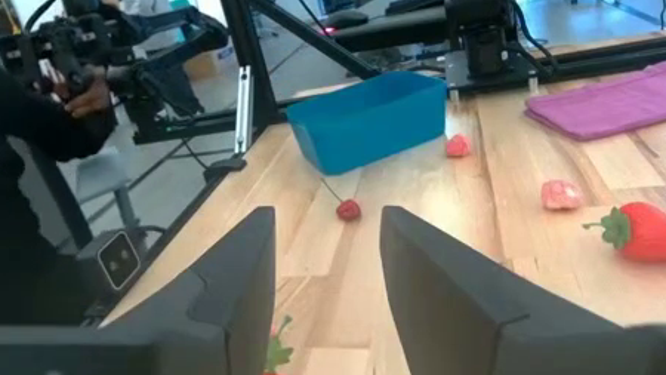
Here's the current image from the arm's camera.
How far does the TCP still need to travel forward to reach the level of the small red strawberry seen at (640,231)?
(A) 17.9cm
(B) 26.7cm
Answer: A
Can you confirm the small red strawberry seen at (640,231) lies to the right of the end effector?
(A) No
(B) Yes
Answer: B
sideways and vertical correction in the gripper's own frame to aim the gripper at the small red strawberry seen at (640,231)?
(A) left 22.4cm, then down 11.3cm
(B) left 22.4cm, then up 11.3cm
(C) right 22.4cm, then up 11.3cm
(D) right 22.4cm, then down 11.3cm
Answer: D
